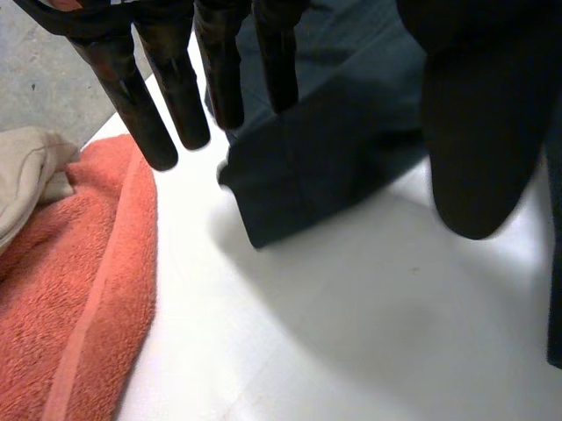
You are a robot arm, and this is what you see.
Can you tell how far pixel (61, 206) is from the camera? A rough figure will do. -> 26 cm.
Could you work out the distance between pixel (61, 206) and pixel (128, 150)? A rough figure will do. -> 10 cm.
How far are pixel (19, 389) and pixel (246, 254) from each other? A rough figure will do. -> 13 cm.
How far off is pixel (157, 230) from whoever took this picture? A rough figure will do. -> 24 cm.
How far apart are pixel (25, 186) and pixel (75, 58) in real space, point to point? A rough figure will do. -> 37 cm.
